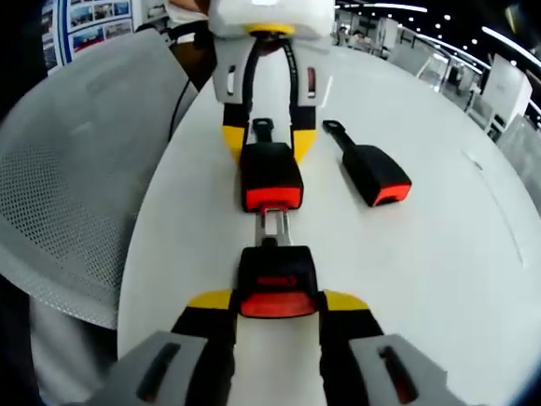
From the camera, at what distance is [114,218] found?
0.16 metres

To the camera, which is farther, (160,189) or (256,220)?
(160,189)

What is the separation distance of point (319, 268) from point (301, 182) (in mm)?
69

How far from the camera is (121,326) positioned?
101 millimetres

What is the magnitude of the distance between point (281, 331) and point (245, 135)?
0.17 meters

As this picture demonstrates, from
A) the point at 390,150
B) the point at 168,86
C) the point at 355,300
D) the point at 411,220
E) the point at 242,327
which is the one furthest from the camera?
the point at 168,86

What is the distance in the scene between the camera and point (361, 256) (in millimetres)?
145

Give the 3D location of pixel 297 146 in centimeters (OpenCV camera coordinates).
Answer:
(2.4, -5.2, 17.4)

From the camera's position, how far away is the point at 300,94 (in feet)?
0.47

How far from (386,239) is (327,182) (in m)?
0.08

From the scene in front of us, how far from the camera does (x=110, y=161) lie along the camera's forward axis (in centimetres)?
16.6

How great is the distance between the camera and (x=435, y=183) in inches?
7.95

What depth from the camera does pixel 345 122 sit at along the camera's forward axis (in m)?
0.28

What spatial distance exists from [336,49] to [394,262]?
1406 millimetres

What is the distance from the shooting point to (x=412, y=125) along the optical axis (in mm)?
303

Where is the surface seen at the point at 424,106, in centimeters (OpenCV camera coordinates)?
(46.9, -29.4, 40.9)

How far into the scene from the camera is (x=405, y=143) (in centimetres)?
25.5

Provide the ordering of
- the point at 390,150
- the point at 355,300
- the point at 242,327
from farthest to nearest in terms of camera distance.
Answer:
the point at 390,150 > the point at 242,327 > the point at 355,300

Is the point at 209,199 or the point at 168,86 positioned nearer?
the point at 209,199

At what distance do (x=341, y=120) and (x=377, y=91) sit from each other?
10.66 inches

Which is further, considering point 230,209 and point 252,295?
point 230,209

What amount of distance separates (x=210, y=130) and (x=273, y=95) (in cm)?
15.4

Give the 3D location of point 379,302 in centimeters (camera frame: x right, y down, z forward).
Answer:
(8.3, 7.6, 12.1)
